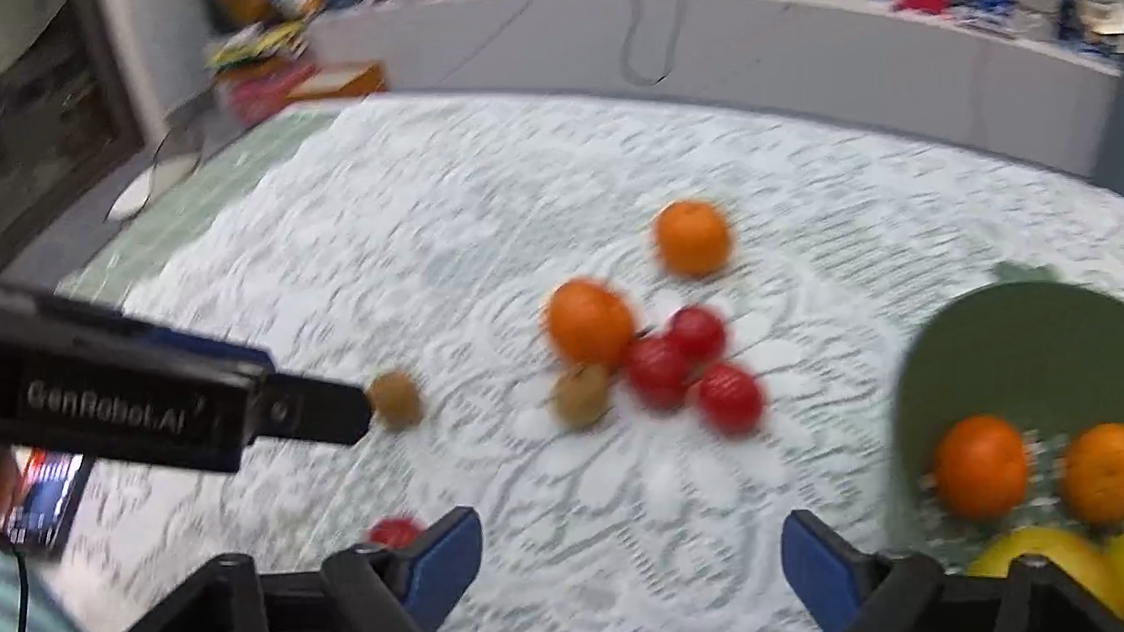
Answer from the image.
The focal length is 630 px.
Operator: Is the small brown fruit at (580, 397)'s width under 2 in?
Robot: Yes.
